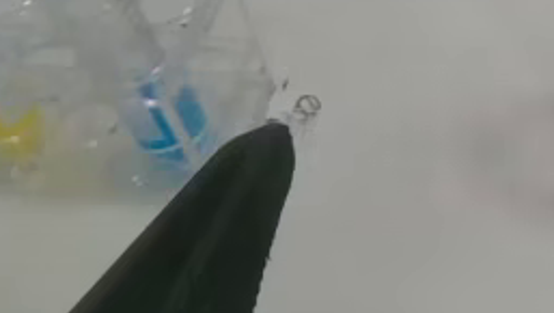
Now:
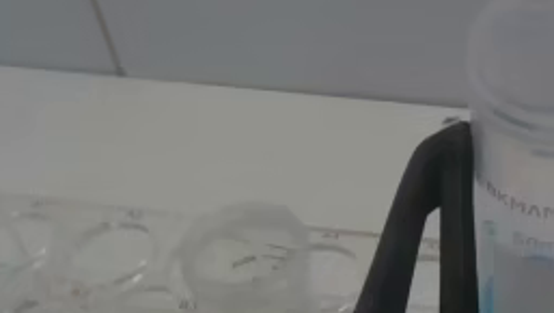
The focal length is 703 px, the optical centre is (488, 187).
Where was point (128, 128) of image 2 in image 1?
out of view
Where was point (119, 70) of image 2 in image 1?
out of view
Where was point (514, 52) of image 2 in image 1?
out of view
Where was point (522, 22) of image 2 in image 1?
out of view
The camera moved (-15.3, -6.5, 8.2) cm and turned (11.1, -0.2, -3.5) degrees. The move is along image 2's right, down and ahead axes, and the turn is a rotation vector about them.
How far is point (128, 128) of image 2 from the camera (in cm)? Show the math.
Match in image 1: out of view, so can't triangulate
Depth by eye ≈ 41.1 cm
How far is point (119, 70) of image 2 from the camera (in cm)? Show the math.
Match in image 1: out of view, so can't triangulate
Depth by eye ≈ 44.1 cm
